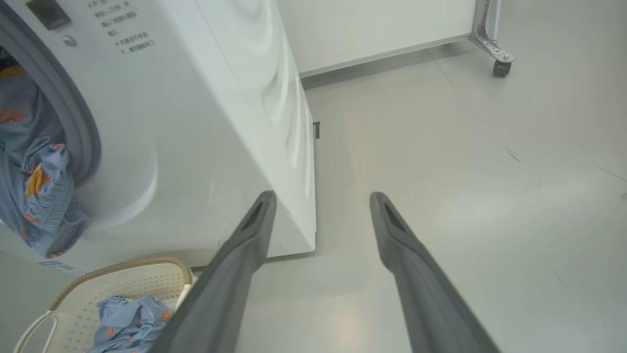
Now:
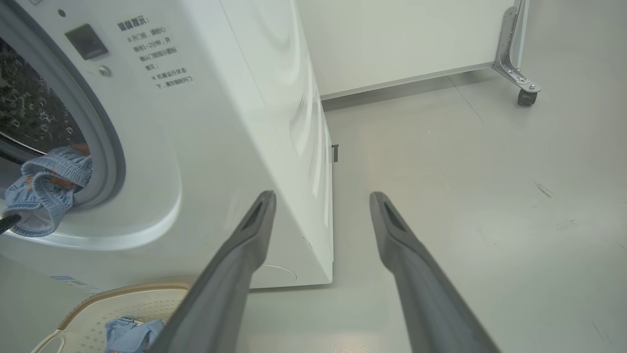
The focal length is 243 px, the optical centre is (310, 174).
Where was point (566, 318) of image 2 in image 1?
[531, 271]
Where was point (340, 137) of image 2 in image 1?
[321, 114]
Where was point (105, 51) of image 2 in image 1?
[67, 20]
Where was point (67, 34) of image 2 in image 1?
[29, 4]
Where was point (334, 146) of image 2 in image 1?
[315, 123]
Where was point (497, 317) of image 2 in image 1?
[468, 272]
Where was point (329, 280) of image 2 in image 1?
[312, 249]
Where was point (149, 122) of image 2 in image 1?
[118, 93]
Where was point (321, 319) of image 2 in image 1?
[306, 285]
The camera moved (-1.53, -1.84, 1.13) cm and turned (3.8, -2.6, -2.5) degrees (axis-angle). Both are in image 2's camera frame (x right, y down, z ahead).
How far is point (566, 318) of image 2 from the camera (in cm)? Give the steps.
Match in image 1: (531, 271)
Lens distortion: too large to triangulate
Estimated depth ~ 31.5 cm
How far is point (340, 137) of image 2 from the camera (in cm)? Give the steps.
Match in image 1: (321, 114)
Lens distortion: small
With the camera's turn undone = (321, 114) rotated by (-3.8, 2.6, 2.5) degrees = (334, 131)
Disparity in x = 334 - 340 = -6 px, too small to triangulate
Estimated depth ~ 75.0 cm
